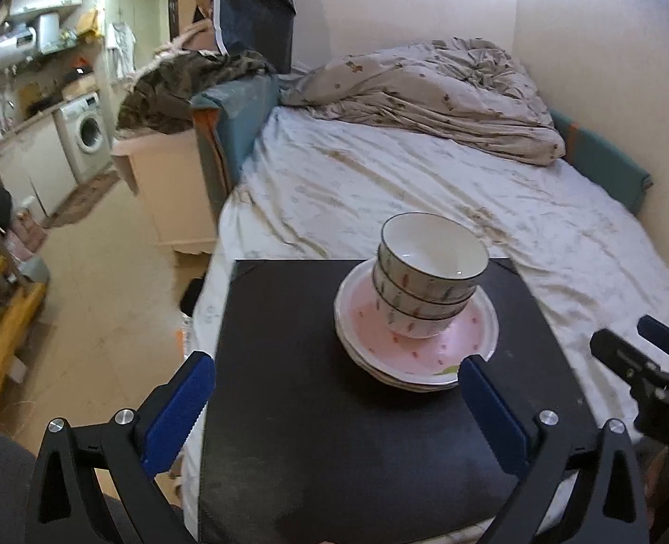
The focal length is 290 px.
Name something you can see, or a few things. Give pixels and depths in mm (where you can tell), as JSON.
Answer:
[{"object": "rumpled duvet", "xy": [427, 91], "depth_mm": 922}, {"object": "washing machine", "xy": [85, 130]}, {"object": "pink plates", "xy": [473, 333], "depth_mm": 310}, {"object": "bed", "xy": [427, 193], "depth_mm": 597}, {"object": "bowls", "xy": [431, 272]}, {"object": "black board", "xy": [314, 421], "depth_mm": 260}]

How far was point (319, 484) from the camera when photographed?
0.701 feet

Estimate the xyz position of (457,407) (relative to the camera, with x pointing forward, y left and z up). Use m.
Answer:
(0.270, -0.135, -0.149)

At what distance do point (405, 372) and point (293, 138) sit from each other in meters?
0.779

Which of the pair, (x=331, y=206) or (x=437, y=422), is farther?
(x=331, y=206)

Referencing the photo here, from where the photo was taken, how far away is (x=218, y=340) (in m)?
0.321

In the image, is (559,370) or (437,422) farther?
(559,370)

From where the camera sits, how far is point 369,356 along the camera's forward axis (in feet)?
0.878

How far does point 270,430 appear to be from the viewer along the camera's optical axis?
0.820 feet

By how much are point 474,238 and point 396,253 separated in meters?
0.093

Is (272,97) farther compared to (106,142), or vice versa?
(106,142)

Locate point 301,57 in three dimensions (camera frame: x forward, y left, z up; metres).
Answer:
(1.270, 0.183, 1.194)

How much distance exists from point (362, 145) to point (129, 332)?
1002 mm

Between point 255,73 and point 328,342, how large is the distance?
0.776 m

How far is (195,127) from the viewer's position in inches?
18.45

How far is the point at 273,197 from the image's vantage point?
54.6cm

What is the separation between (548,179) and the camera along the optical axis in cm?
75.6

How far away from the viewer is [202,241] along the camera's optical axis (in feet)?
3.119
